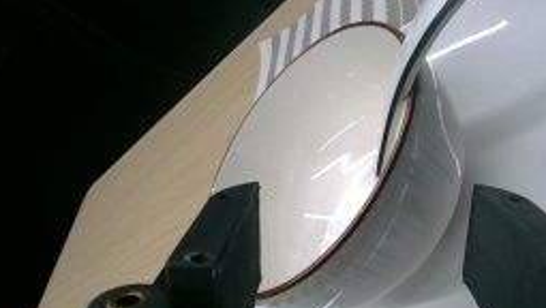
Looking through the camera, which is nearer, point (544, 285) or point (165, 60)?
point (544, 285)

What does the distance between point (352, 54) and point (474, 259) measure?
11.8 centimetres

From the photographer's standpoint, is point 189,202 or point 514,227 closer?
point 514,227

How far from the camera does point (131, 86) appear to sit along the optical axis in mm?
1623

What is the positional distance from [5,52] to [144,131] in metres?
0.443

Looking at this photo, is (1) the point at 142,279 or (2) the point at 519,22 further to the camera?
(1) the point at 142,279

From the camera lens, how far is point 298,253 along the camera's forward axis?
0.665 ft

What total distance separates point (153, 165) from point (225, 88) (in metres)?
0.148

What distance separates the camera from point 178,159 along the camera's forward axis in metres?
0.515

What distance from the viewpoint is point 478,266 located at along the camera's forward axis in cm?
9.2

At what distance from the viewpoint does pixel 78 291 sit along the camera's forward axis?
1.910ft

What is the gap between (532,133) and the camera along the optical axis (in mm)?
172

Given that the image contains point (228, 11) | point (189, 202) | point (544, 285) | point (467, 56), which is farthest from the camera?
point (228, 11)

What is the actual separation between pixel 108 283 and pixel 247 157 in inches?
13.83

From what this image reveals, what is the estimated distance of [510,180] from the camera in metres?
0.170

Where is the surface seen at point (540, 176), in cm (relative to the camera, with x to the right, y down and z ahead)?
(9.8, 0.8, 16.1)

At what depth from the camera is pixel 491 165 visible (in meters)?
0.181

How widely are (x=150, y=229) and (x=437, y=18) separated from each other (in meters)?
0.412

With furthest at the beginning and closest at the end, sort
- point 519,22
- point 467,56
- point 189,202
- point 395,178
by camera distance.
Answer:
point 189,202 > point 467,56 > point 519,22 > point 395,178

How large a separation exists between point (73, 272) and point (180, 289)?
0.632m

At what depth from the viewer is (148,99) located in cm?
165.8

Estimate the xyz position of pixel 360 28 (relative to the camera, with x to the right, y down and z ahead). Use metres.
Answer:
(0.034, -0.048, 0.181)

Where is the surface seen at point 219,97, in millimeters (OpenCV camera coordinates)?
(-56, -60, 508)
